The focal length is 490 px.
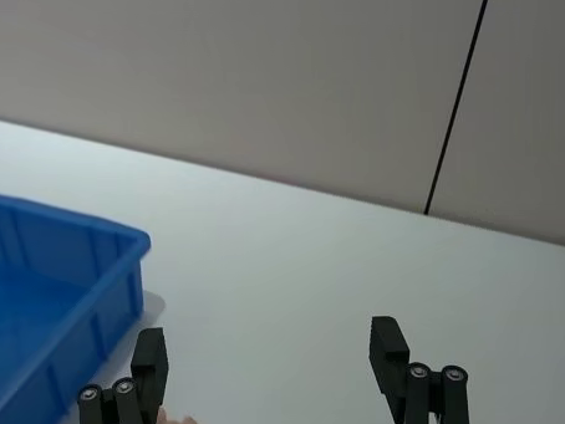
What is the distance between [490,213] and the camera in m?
0.546

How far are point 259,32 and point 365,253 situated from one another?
25.8 centimetres

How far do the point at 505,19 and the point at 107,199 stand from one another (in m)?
0.432

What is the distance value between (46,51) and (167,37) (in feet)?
0.587

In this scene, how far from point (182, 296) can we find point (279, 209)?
0.553 feet

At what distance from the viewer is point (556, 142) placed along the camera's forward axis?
0.488 m

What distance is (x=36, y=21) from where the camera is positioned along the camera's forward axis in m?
0.593

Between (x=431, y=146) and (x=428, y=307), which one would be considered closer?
(x=428, y=307)

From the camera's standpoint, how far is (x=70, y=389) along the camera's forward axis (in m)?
0.312

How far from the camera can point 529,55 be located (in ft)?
1.503

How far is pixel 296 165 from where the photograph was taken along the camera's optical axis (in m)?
0.591

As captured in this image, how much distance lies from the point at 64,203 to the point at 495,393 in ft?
1.463

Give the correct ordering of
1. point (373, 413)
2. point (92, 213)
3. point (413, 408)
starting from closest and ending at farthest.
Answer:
point (413, 408) < point (373, 413) < point (92, 213)

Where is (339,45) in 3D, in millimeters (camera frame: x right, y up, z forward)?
(58, 171, 506)

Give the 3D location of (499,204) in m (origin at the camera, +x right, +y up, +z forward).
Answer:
(0.232, 0.008, 0.538)

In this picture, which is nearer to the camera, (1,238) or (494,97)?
(1,238)

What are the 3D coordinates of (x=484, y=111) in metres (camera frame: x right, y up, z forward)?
(0.199, 0.100, 0.495)

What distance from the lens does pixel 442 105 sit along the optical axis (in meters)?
0.505

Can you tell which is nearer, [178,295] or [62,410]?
[62,410]

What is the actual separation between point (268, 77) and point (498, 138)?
248 mm

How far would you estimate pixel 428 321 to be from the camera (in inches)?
16.43

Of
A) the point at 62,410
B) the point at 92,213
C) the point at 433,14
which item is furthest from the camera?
the point at 92,213

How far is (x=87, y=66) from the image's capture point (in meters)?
0.605
